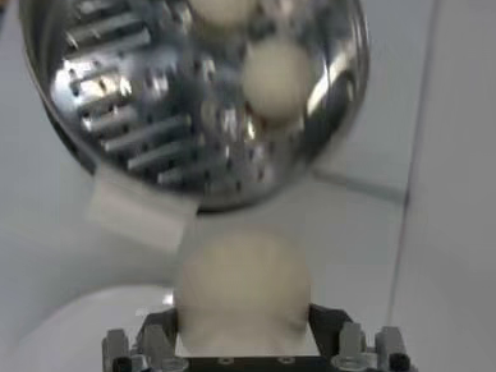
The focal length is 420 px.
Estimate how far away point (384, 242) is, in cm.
59.6
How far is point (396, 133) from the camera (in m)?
0.62
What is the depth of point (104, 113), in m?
0.39
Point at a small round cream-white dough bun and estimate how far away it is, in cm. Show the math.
Location: (225, 7)
Edges: (189, 3), (257, 3)
Size in the image = 257 − 189 = 68 px
Real size ≈ 6.5 cm
Depth = focal length × real size / size in the image = 420 × 6.5 / 68 = 40.1 cm
